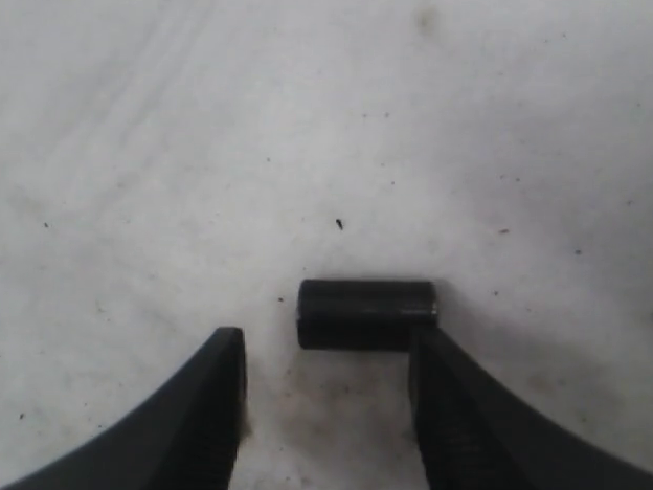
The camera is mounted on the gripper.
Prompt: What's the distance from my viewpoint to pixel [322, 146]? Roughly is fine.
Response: Somewhere near 133 millimeters.

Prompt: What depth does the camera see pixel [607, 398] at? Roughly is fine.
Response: Looks like 131 millimeters.

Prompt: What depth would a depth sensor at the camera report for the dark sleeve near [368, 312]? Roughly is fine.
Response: Estimated at 123 millimeters.

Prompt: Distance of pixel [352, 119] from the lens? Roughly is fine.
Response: Roughly 131 millimeters from the viewpoint.

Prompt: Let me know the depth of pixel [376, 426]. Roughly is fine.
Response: It's about 144 millimeters away.

